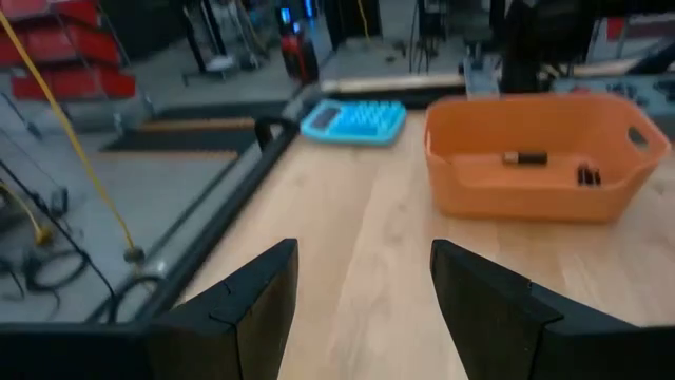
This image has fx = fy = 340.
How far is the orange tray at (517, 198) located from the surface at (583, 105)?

15.3 cm

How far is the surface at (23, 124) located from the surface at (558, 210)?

457.8 cm

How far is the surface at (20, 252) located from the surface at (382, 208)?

241.5 cm

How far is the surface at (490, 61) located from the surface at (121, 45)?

366.6 cm

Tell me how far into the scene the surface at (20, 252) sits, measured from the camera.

191.2 cm

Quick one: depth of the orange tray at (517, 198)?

32.6 cm

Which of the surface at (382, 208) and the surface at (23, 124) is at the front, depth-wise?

The surface at (382, 208)

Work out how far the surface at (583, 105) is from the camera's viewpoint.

37.6 cm

